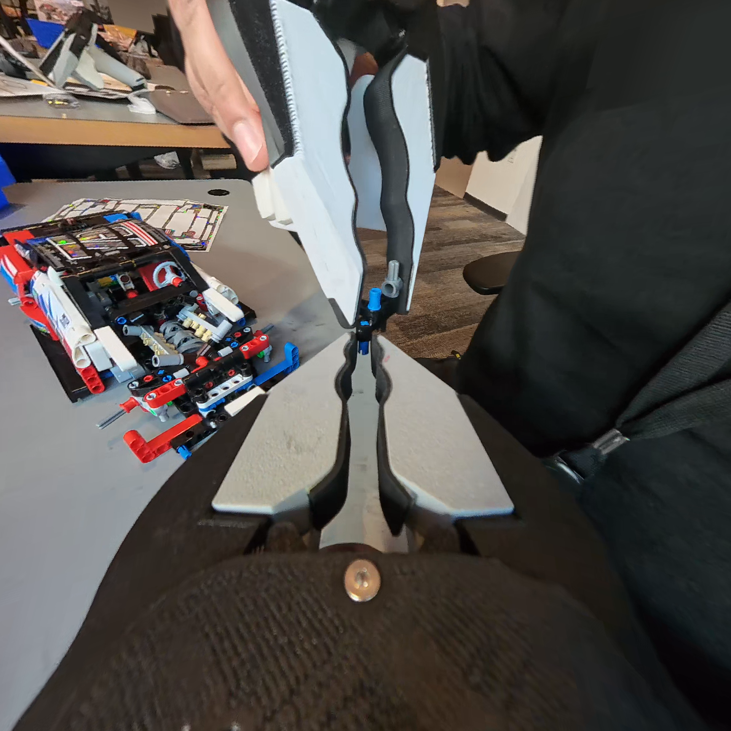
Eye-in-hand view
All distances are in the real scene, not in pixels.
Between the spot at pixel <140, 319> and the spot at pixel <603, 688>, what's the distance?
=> approx 0.249 m
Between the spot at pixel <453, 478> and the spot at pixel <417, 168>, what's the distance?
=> approx 0.127 m
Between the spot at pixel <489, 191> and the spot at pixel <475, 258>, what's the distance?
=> approx 1.133 m
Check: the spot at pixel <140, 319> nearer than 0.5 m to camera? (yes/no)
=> Yes
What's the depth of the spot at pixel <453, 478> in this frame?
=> I'd estimate 0.070 m.
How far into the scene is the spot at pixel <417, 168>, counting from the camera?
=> It's roughly 0.133 m from the lens.
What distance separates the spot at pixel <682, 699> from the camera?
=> That's 0.042 m.
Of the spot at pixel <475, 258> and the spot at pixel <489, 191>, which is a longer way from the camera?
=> The spot at pixel <489, 191> is more distant.
